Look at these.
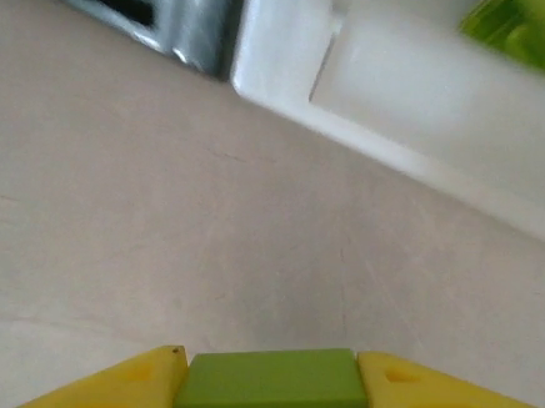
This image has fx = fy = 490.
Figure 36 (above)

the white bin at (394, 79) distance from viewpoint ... 3.2 in
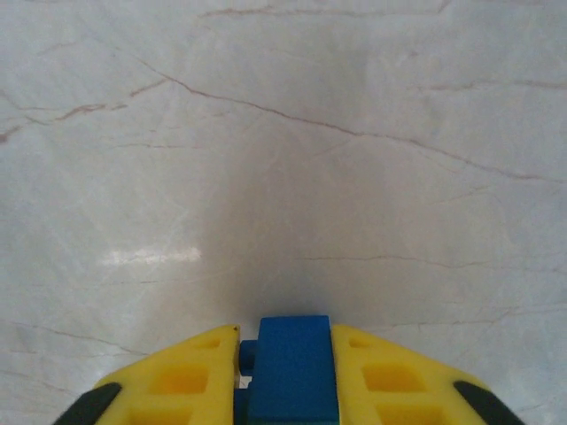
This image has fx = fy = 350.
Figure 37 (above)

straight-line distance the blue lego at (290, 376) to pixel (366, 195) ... 1.8 in
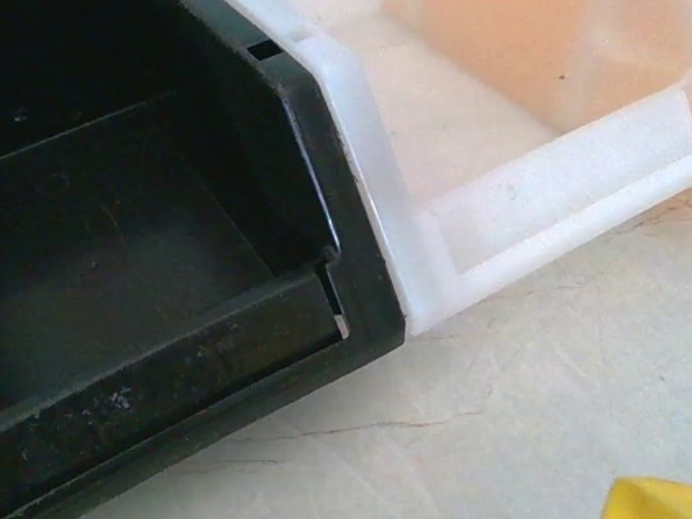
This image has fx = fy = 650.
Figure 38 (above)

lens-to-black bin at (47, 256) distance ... 8.4 in
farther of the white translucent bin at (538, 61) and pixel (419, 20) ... pixel (419, 20)
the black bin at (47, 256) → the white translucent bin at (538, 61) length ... 7.4 in
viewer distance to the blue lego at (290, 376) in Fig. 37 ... 3.0 in
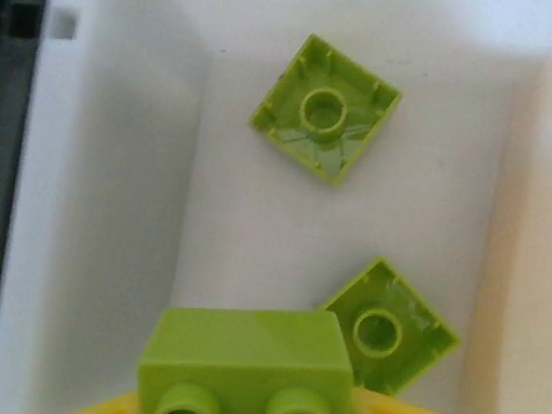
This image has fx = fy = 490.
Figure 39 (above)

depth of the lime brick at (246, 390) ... 2.8 in
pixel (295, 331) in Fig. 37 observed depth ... 3.6 in
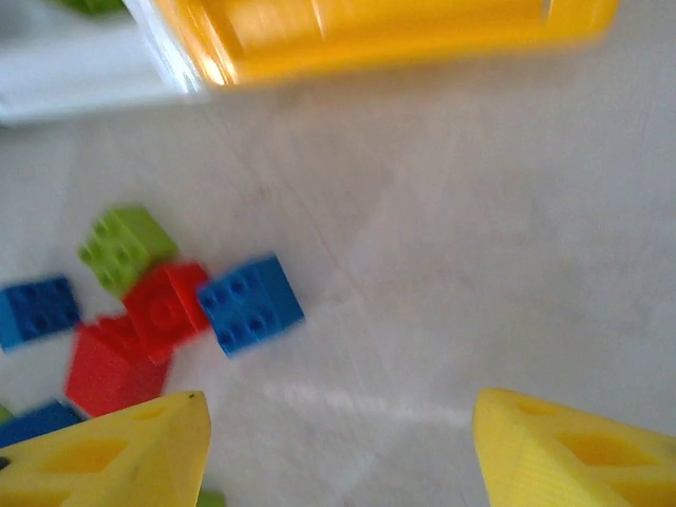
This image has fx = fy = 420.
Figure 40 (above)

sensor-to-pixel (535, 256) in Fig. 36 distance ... 4.8 in
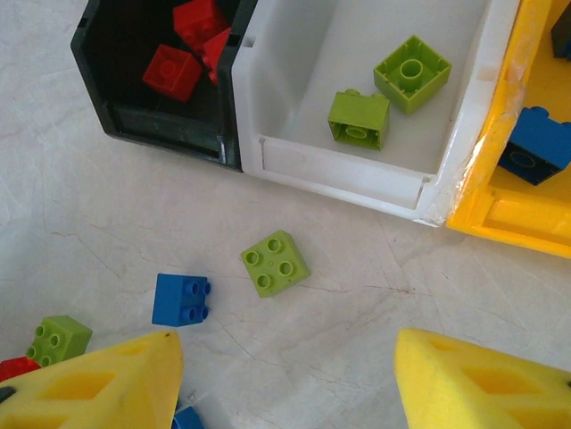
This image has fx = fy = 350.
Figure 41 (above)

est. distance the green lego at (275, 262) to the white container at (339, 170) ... 2.7 in
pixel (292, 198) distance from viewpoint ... 9.5 in
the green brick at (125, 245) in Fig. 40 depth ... 7.1 in
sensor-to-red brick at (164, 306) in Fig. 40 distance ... 6.9 in
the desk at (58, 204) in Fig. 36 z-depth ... 5.2 in
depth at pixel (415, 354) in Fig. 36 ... 5.0 in
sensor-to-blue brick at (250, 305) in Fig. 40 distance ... 6.3 in
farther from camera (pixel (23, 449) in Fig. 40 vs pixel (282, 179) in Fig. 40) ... pixel (282, 179) in Fig. 40
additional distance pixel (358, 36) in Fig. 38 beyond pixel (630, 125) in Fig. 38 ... 4.7 in
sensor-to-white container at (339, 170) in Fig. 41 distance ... 7.5 in
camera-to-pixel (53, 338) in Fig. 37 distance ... 4.3 in
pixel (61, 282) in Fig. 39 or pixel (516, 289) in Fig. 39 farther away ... pixel (516, 289) in Fig. 39
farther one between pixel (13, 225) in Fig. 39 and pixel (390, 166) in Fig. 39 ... pixel (390, 166) in Fig. 39
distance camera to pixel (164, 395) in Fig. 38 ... 5.4 in
